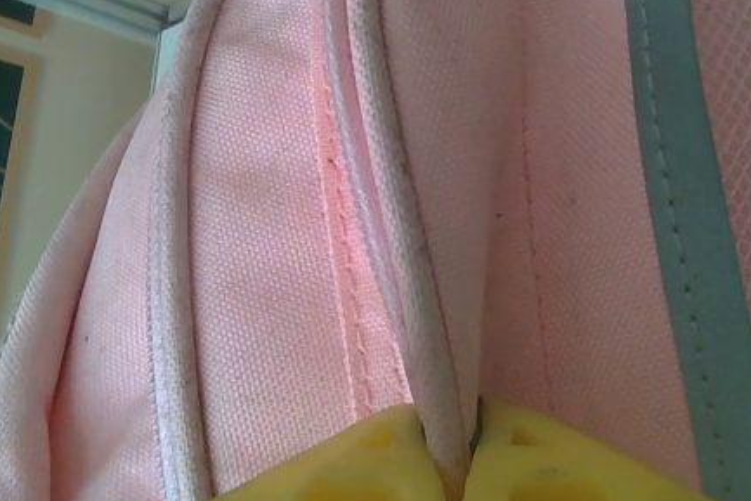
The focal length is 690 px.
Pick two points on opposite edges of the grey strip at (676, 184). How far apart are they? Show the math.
True span ~ 1.0 cm
Edge pixels: (647, 190), (720, 177)
Apparent span = sqrt((720 - 647)**2 + (190 - 177)**2) = 74 px
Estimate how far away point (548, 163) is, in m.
0.108
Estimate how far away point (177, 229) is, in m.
0.119
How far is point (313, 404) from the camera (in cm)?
10.8
